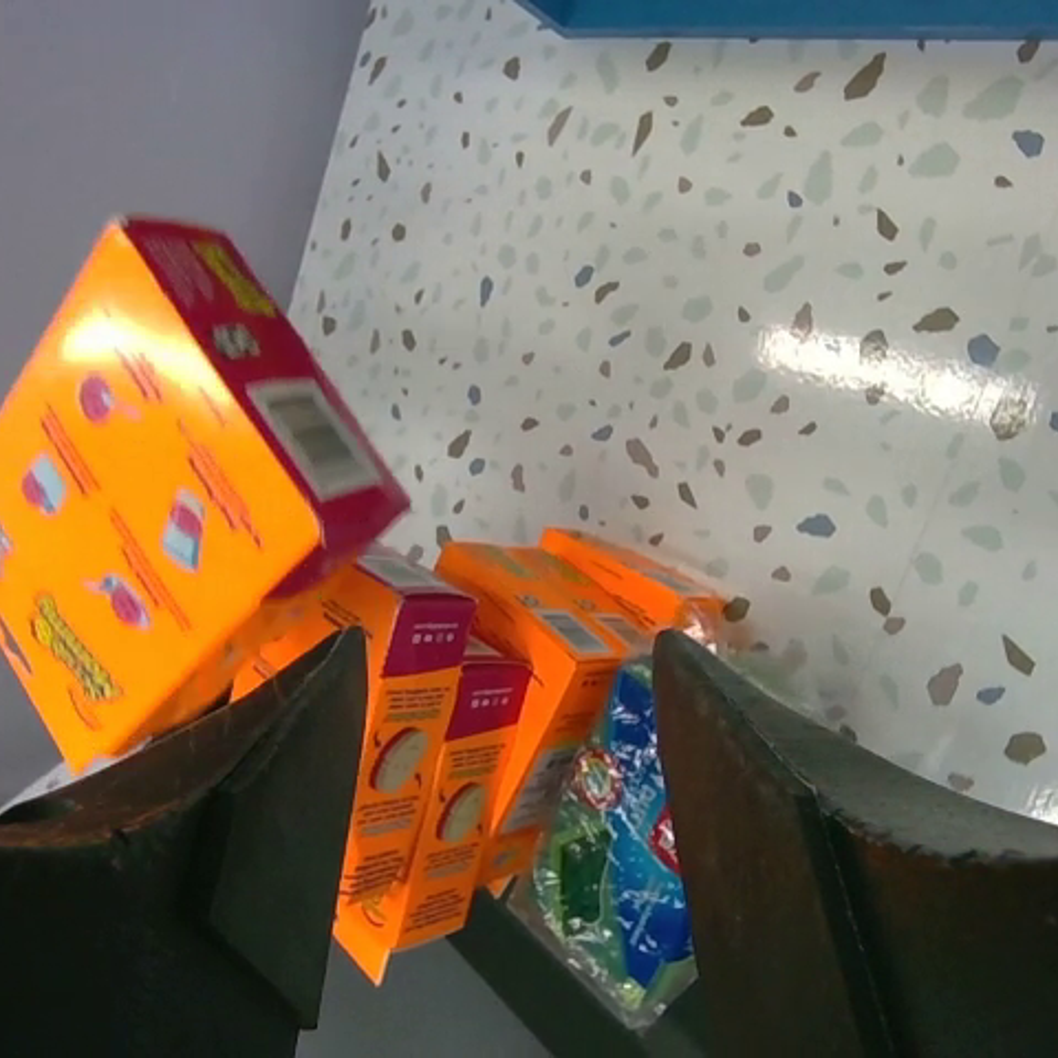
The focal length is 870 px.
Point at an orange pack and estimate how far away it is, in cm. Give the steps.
Location: (173, 472)
Opposite edges: (41, 341), (251, 649)
Size in pixels = √((251 - 41)² + (649 - 341)²) = 373 px
True size ≈ 10.9 cm
Depth = focal length × true size / size in pixels = 870 × 10.9 / 373 = 25.4 cm
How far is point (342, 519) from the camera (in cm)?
22.3
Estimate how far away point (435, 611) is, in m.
0.327
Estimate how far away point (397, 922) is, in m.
0.373
